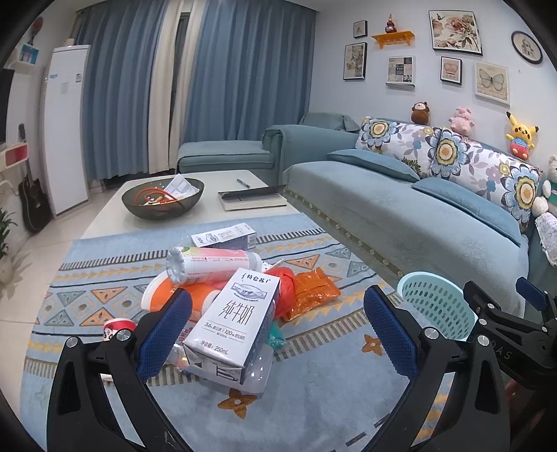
- distance from camera to the white milk carton at (233, 323)?
- 175 mm
- Please give distance of the white milk carton at (233, 323) from the book at (251, 200).
- 562 mm
- What's the camera's distance to the orange wrapper at (313, 290)?
- 343 mm
- Give me the range from the camera to the low white table at (198, 208).
- 649 mm
- How far back from the lens is the book at (251, 200)?
- 704 mm
- Check if the point at (243, 401) is closer to camera than the pink-labelled bottle at (212, 263).
- yes
- What depth does the camera see the point at (164, 321) at?
- 77 mm
- The point at (185, 283) is how far from the camera?
- 253 mm
